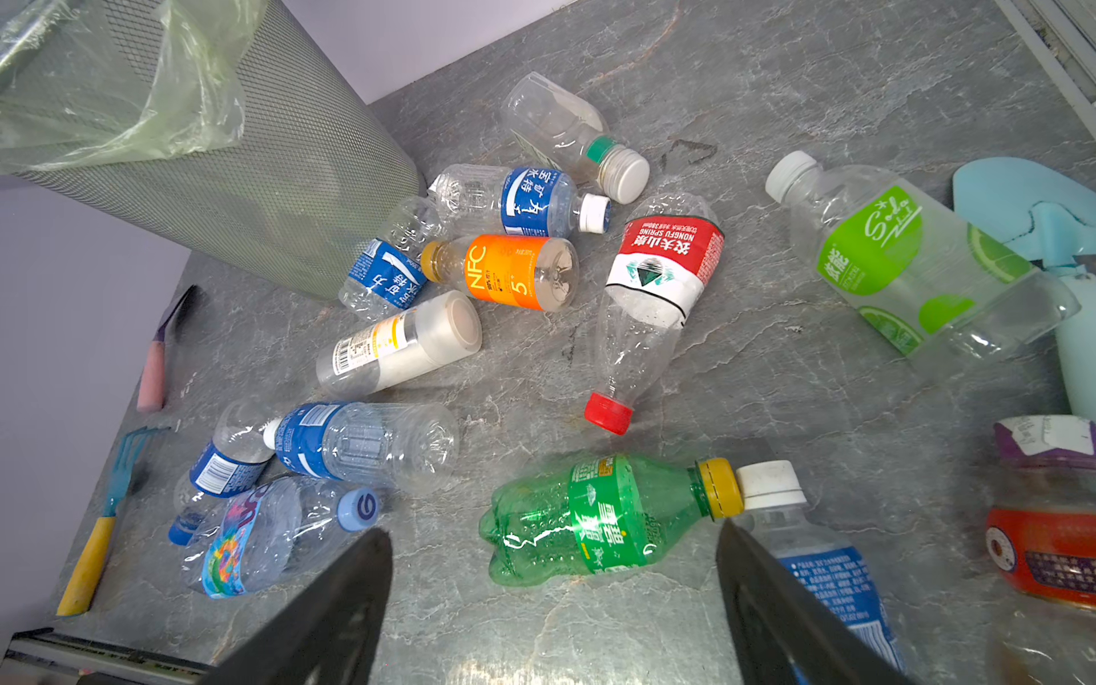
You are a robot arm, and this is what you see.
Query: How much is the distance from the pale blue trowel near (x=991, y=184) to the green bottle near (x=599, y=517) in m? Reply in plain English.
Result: The Euclidean distance from the pale blue trowel near (x=991, y=184) to the green bottle near (x=599, y=517) measures 0.314 meters.
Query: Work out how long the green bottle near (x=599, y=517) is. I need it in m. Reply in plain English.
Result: Along its longest axis, the green bottle near (x=599, y=517) measures 0.158 meters.
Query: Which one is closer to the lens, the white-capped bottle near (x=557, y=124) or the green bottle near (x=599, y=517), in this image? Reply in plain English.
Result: Of the white-capped bottle near (x=557, y=124) and the green bottle near (x=599, y=517), the lower depth value goes to the green bottle.
